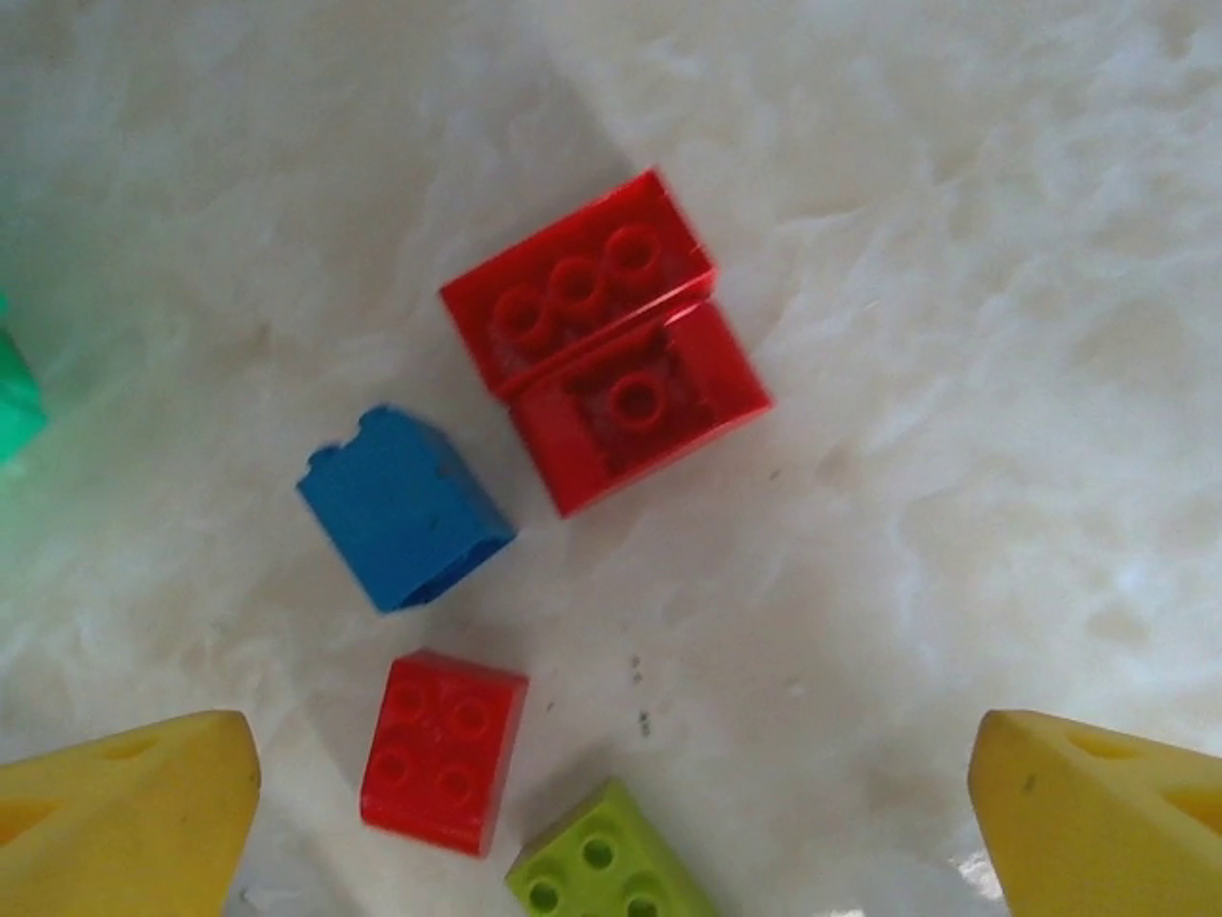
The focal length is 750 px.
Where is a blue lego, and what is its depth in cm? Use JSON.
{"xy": [409, 516], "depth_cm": 17.5}
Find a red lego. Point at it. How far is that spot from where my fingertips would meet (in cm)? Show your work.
Where the fingertips would meet: pixel (616, 750), depth ≈ 9.3 cm
Red lego: pixel (451, 711), depth ≈ 17.8 cm
Forward = object depth - fingertip depth = 17.8 - 9.3 = 8.5 cm
Right of the fingertips ≈ -3.9 cm
Down from the fingertips ≈ 2.3 cm
Straight-line distance = √(forward² + right² + down²) = √(8.5² + (-3.9)² + 2.3²) = 9.6 cm
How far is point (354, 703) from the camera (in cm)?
20.4
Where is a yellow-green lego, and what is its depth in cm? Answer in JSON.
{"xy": [600, 864], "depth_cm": 17.3}
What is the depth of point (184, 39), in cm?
23.2
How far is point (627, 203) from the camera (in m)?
0.190
